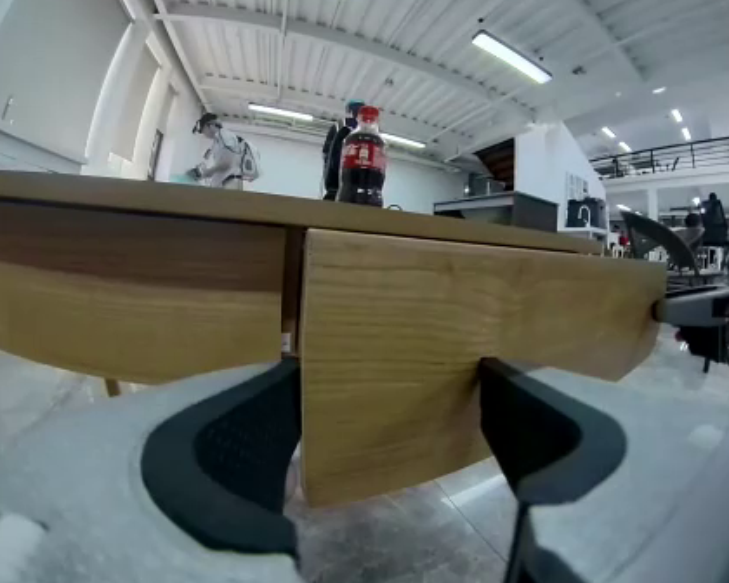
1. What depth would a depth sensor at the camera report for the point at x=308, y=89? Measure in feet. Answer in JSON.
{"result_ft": 12.1}
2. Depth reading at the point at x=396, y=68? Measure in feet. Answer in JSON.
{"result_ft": 9.5}
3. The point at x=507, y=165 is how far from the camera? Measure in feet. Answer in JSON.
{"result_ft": 15.9}
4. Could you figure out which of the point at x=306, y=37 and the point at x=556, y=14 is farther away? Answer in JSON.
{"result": "point at x=306, y=37"}
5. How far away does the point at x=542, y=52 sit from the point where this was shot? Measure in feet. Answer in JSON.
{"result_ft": 6.2}
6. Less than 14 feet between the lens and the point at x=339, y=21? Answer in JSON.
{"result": true}
